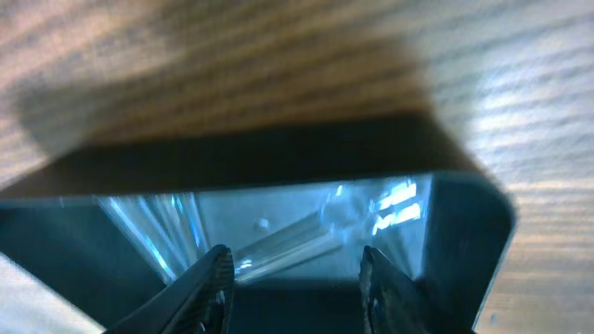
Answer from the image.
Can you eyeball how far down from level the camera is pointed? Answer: about 50°
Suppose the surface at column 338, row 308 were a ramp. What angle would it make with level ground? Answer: about 81°
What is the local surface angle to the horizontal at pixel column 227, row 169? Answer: about 73°
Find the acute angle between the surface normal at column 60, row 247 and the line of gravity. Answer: about 76°
